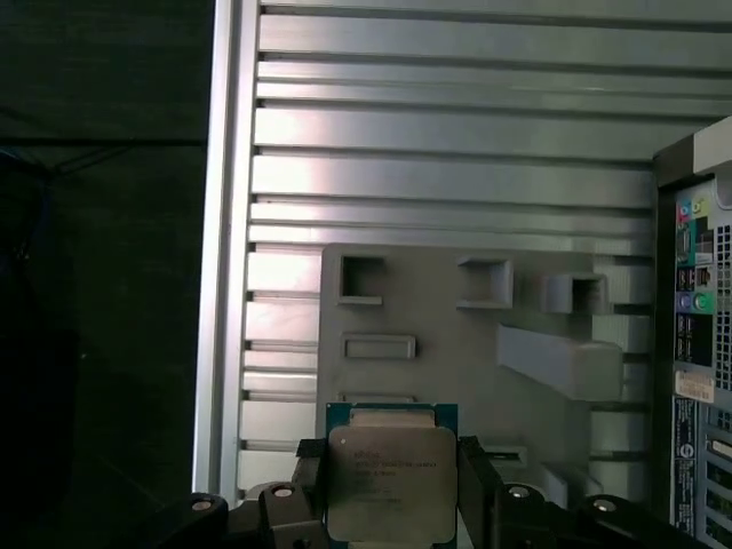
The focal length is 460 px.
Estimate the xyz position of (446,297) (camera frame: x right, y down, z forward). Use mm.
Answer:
(66, 15, 361)

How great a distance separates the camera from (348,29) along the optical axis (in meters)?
0.377

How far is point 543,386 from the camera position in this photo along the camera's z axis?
0.360 meters

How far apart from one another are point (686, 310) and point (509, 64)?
240 millimetres

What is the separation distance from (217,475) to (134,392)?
38.35 inches

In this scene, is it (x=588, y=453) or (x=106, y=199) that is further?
(x=106, y=199)

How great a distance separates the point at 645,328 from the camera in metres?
0.367

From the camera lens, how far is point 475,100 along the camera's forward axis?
1.231 feet

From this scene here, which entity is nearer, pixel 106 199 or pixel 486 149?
pixel 486 149

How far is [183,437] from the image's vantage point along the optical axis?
3.878ft

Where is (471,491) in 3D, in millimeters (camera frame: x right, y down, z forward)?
(31, 62, 131)

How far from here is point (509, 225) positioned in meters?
0.372

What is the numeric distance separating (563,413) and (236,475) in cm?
26.6

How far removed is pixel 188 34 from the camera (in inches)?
49.16

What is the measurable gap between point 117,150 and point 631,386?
4.026ft

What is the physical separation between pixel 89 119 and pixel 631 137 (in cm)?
135.0

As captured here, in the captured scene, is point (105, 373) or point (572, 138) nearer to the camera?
point (572, 138)

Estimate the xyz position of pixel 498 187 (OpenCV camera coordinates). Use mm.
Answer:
(110, -76, 372)

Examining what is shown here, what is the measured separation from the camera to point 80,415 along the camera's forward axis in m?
1.191

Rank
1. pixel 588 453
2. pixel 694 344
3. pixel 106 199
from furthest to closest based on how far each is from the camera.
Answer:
pixel 106 199, pixel 588 453, pixel 694 344

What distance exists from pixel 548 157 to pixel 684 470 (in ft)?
0.878

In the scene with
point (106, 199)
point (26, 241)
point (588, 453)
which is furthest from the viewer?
point (106, 199)

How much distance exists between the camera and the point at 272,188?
0.372m
